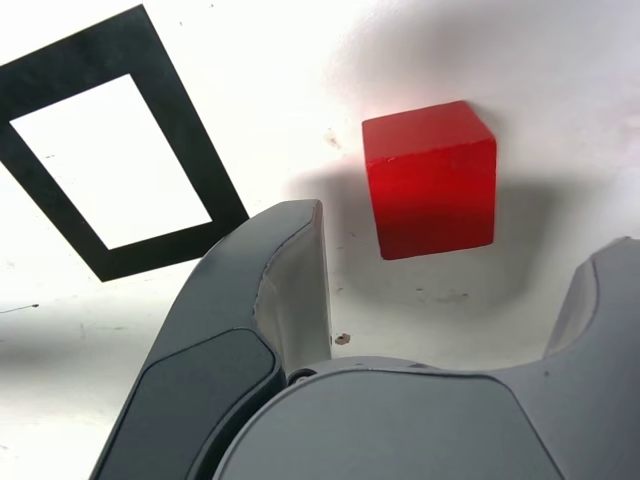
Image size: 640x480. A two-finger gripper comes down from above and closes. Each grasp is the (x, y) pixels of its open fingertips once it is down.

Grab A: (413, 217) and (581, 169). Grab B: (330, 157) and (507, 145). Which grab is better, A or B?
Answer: B

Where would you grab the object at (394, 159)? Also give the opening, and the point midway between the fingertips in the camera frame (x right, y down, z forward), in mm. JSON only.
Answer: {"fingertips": [[341, 181], [503, 152]], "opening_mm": 62, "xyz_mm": [40, -28, 152]}

